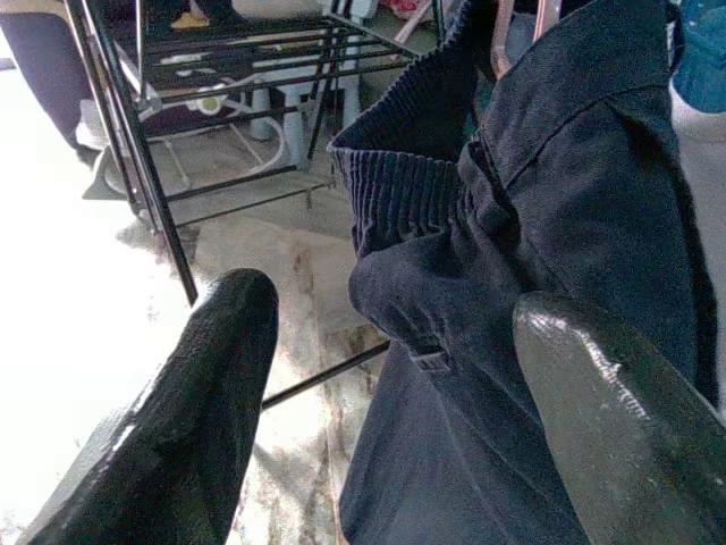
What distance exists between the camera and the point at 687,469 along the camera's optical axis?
0.184 ft

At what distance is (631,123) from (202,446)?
123mm

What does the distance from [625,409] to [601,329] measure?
15 mm

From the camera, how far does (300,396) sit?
0.847 m

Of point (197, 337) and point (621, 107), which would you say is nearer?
point (197, 337)

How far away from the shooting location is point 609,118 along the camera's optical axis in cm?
12.0

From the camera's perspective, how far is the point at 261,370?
0.285 feet

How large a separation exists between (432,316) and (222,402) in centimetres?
7.8

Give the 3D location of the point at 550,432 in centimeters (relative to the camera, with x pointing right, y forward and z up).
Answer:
(3.5, 8.7, -3.0)

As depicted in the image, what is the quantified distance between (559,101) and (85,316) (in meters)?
1.045

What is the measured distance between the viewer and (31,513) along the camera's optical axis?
2.276 feet

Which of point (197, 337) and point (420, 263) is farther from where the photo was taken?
point (420, 263)

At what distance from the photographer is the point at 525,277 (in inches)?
4.81

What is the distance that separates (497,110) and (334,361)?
2.625 ft

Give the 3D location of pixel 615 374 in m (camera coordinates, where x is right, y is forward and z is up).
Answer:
(0.037, 0.068, -0.015)

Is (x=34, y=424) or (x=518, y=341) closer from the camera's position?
(x=518, y=341)

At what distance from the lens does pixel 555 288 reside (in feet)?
0.381

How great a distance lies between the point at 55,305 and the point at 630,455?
113.0 cm

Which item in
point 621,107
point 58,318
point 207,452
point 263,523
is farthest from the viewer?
point 58,318

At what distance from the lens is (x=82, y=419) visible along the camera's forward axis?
804mm

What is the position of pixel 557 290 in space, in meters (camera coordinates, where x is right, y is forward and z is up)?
(0.048, 0.115, -0.004)

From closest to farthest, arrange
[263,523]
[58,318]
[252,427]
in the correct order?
1. [252,427]
2. [263,523]
3. [58,318]

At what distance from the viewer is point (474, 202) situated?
0.486 feet
